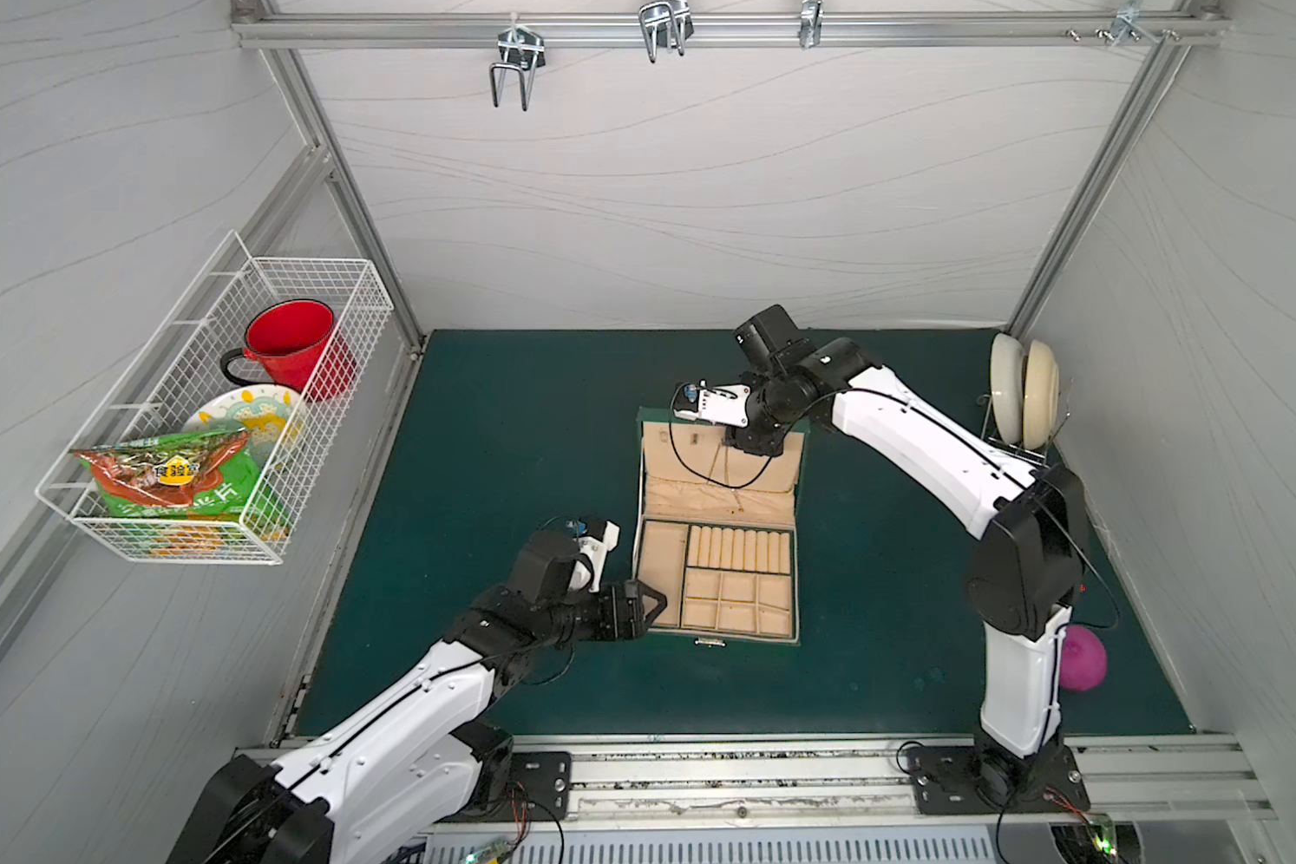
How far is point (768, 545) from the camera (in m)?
0.90
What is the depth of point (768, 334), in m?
0.69
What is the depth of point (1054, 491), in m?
0.51
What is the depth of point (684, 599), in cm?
84.3
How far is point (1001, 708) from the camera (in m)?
0.64
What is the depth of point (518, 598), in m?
0.66
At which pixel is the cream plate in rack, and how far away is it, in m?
(1041, 384), 0.942 m
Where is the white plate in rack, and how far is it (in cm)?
(1007, 351), 98.0 cm
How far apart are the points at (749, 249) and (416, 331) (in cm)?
66.1
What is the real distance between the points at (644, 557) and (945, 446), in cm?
48.0
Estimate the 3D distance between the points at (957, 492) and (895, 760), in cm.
42.2
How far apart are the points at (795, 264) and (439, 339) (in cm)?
69.8
